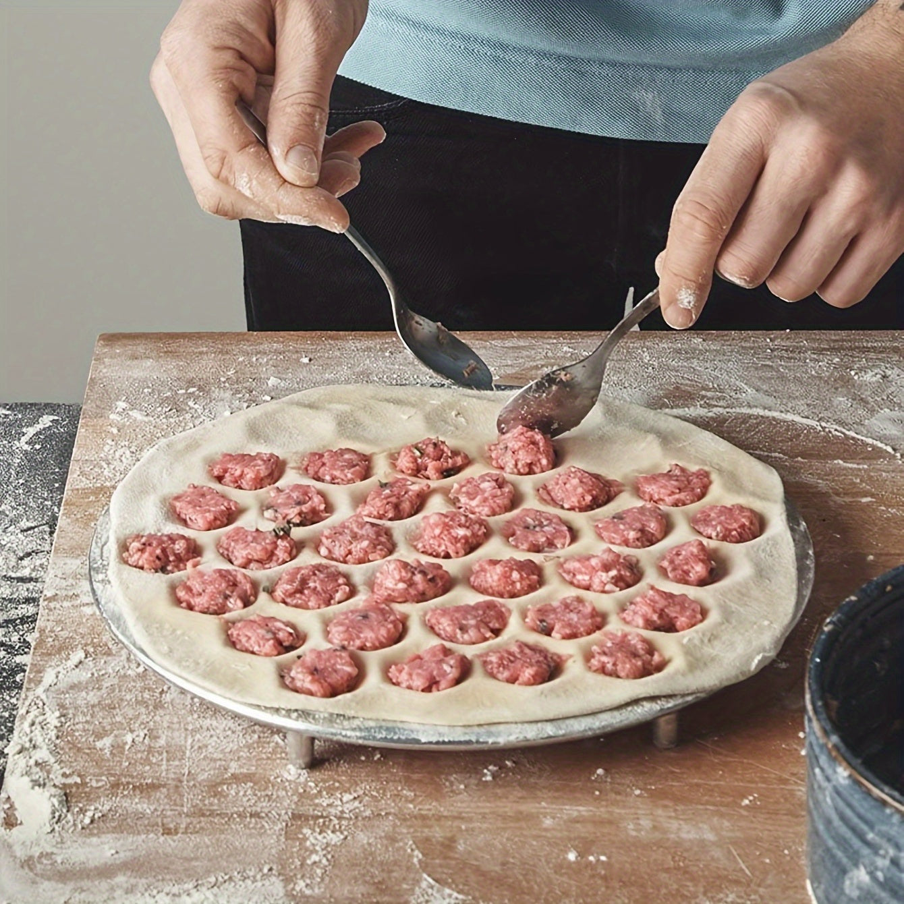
Prompt: Guess how far the raw ground meat located at 601,571 is from the lens. Use cm. Format: JSON
Response: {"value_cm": 64.7}

Prompt: Tell me if the second metal spoon located at 404,318 is nearer to the camera than 200 centimetres. Format: JSON
Response: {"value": true}

Prompt: Find out if pixel 874,351 is farther than 100 centimetres from the camera
Format: JSON
Response: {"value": false}

Prompt: Find the real distance, not the image one, between the second metal spoon located at 404,318 and the raw ground meat located at 601,571. Use cm. Format: JSON
Response: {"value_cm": 15.6}

Prompt: distance from pixel 874,351 to pixel 747,487? Use cm. Format: JSON
Response: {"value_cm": 16.5}

Prompt: What's the camera depth reading for pixel 159,726? Use cm. Format: JSON
Response: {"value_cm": 61.3}

Prompt: what is distance of pixel 317,210 to the camera
Use cm. Format: JSON
Response: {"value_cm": 67.7}

